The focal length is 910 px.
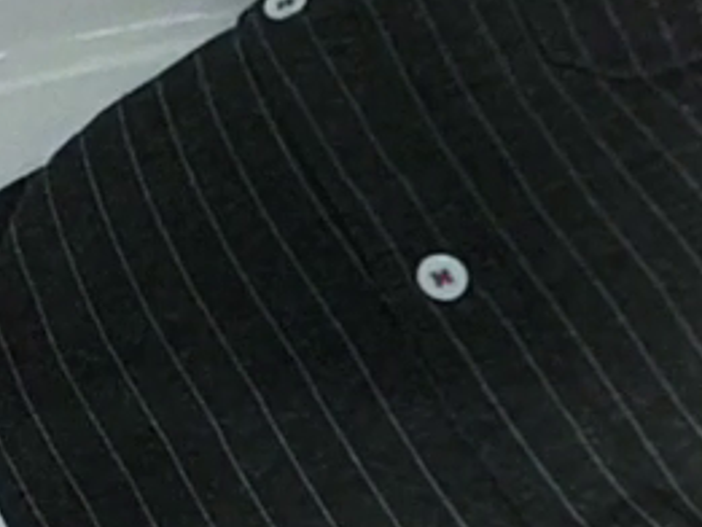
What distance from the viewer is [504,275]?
19.9 centimetres

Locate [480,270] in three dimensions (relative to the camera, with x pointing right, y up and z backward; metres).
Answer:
(0.029, -0.001, -0.200)

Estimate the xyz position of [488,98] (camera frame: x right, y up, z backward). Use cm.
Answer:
(3.2, 3.9, -21.1)

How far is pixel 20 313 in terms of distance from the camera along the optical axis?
0.681 ft

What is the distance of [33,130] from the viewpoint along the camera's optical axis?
0.243 m

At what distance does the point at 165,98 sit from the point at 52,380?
73mm

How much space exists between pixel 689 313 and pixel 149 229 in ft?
0.414

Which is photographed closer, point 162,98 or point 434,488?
point 434,488

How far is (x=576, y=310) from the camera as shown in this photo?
0.196 m

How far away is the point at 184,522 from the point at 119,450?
0.022 meters

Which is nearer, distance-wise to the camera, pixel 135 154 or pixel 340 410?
pixel 340 410

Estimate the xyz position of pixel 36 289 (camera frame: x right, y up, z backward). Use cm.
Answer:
(-7.6, -0.6, -20.9)

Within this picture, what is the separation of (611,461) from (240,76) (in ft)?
0.415

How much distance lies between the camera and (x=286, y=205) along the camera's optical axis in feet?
0.685

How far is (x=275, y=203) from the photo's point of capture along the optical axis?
209mm

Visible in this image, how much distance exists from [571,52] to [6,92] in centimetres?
15.5

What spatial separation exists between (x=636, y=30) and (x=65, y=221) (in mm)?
147

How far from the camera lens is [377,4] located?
0.219 meters

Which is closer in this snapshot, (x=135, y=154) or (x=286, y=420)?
(x=286, y=420)

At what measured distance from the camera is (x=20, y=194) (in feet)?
0.725

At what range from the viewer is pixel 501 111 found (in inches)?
8.27
